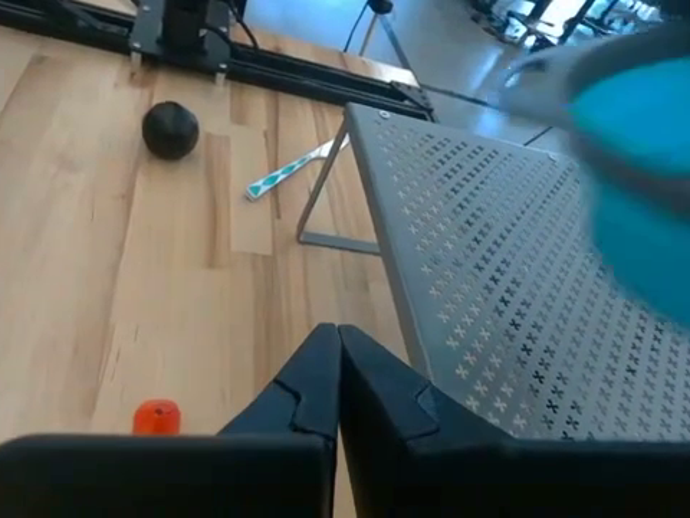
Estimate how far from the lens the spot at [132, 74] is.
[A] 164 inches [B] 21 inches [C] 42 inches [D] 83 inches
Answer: [B]
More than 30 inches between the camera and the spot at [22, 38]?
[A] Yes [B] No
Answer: [B]
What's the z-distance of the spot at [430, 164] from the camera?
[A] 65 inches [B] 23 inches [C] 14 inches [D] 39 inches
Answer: [C]
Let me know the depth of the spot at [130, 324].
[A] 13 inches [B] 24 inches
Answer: [A]
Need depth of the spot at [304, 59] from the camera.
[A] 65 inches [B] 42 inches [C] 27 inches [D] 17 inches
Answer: [C]
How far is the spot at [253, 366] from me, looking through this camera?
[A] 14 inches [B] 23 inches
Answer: [A]
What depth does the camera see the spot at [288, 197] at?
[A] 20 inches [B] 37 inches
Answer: [A]
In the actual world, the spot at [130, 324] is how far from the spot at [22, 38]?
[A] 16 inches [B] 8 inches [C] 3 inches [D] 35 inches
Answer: [A]
